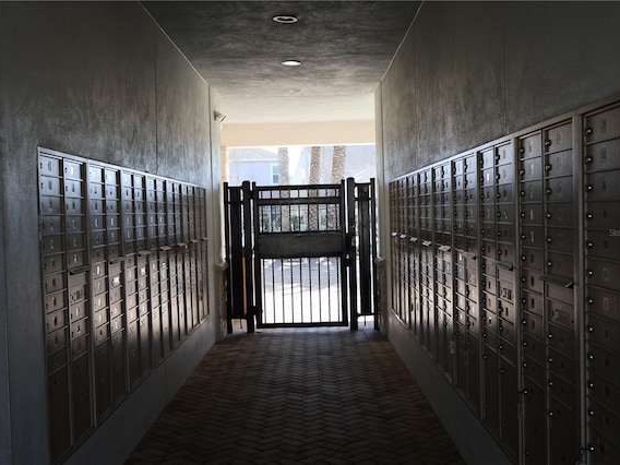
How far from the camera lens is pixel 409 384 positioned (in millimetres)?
6045

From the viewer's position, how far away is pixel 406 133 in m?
6.15

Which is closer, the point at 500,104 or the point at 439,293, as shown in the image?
the point at 500,104

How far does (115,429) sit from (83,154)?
1592mm

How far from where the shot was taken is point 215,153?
869 centimetres

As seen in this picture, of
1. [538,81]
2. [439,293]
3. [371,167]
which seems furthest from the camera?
[371,167]

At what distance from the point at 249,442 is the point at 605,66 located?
3.38m

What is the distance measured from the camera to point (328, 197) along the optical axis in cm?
882

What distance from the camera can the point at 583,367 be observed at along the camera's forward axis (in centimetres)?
222

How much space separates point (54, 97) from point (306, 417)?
2.98m

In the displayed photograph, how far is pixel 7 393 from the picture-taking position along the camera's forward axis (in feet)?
8.39

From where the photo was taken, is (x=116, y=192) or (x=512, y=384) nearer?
(x=512, y=384)

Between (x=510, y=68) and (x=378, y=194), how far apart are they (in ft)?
18.4

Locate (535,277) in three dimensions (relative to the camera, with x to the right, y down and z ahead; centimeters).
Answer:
(85, 17, 269)

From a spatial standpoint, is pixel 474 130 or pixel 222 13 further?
pixel 222 13

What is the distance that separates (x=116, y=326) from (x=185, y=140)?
292cm

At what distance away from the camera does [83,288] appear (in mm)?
3497

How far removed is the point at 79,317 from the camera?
11.3 feet

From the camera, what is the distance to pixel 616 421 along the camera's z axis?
198 centimetres

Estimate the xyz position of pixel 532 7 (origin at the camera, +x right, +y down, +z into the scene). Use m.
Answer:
(0.83, -0.84, 2.67)

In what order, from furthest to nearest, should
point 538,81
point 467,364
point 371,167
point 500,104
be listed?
point 371,167
point 467,364
point 500,104
point 538,81

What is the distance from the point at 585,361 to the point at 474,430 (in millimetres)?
1785

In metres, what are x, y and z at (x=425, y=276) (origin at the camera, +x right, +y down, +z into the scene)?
(0.85, 0.33, 5.26)
